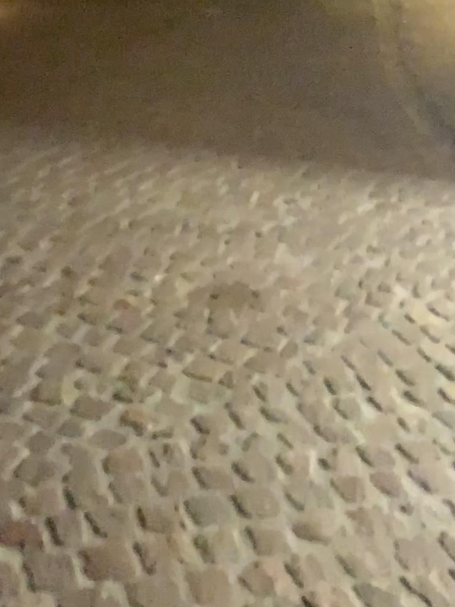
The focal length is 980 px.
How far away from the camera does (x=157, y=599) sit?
5.73 ft

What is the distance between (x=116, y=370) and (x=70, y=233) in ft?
3.19

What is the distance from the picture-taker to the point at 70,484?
202 centimetres

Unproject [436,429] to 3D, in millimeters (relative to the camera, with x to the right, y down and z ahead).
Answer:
(494, 301, 2352)

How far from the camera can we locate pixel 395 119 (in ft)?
16.0

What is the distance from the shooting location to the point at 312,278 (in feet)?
10.3

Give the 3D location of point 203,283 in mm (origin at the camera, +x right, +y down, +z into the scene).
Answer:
(-75, -60, 3025)

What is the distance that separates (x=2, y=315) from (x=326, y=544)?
1.22 meters

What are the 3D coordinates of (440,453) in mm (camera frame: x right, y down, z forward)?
(487, 342, 2266)

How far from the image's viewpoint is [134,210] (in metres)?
3.56

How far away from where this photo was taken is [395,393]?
8.18 ft

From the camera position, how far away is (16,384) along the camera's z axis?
237 centimetres

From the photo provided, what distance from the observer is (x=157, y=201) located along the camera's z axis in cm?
366

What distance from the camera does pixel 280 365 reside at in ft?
8.45
